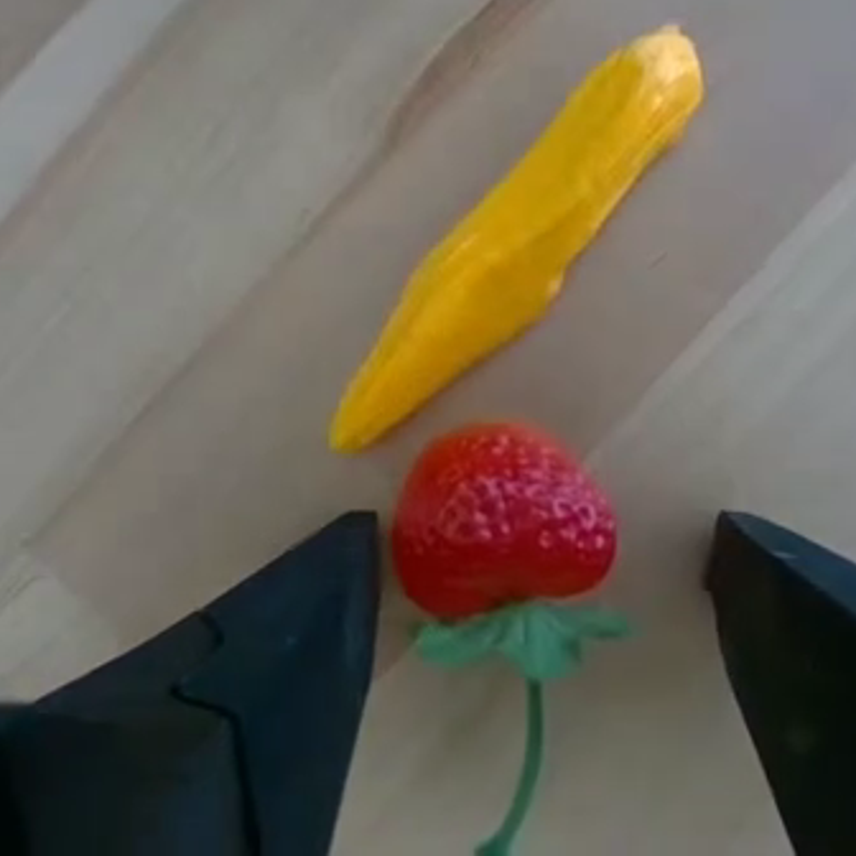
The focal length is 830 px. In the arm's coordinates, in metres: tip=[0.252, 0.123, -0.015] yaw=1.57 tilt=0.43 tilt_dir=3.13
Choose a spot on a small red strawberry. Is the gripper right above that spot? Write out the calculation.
Small red strawberry: at (500, 523)
Where the gripper would land: (527, 550)
Offset right in the image ≈ -0.005 m
Offset up in the image ≈ 0.005 m
Image right, in the arm's axes = (cos(yaw), sin(yaw)) = (cos(1.57), sin(1.57)) = (0.001, 1.000)
Image up, in the arm's axes = (-sin(yaw), cos(yaw)) = (-1.000, 0.001)
Move = offset right × image right + offset up × image up = -0.005 × (0.001, 1.000) + 0.005 × (-1.000, 0.001) = (-0.005, -0.005) m
Target = tip + move = (0.252, 0.123) + (-0.005, -0.005) = (0.247, 0.118) m
Length of the move = √((-0.005)² + (-0.005)²) = 0.007 m
Lined up (within 0.02 m)? 0.007 < 0.02, so yes
